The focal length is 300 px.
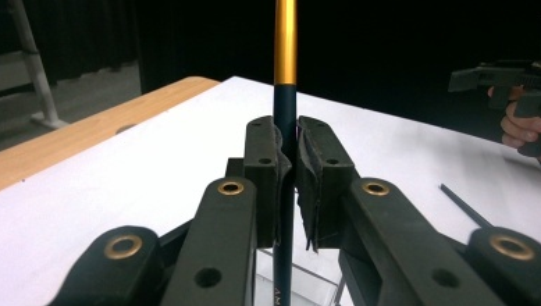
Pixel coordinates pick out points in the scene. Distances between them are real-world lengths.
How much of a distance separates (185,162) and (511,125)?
1.321 feet

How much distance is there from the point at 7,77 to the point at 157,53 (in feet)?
2.508

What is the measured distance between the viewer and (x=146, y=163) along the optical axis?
327 millimetres

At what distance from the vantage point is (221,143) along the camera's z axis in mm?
380

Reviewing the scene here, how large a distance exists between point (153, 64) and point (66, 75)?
123.8 centimetres

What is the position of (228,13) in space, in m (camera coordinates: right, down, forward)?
(-0.148, -0.494, 1.066)

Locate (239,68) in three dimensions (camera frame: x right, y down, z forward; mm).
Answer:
(-114, -311, 1118)

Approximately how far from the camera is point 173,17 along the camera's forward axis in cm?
123.2

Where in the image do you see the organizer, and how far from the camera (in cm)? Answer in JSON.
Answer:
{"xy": [306, 294], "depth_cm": 21.4}

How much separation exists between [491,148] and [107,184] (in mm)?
515

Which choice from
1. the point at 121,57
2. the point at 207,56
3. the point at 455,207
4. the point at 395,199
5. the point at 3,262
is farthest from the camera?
the point at 121,57

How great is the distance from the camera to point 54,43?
80.58 inches

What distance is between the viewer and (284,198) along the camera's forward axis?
0.327 feet

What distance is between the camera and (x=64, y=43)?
2100 millimetres

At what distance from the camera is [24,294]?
0.623 feet

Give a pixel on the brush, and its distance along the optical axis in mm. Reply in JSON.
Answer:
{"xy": [287, 93], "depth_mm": 97}

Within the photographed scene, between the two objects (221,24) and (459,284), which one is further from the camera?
(221,24)

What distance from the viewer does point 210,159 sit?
1.137 ft

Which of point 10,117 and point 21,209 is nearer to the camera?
point 21,209
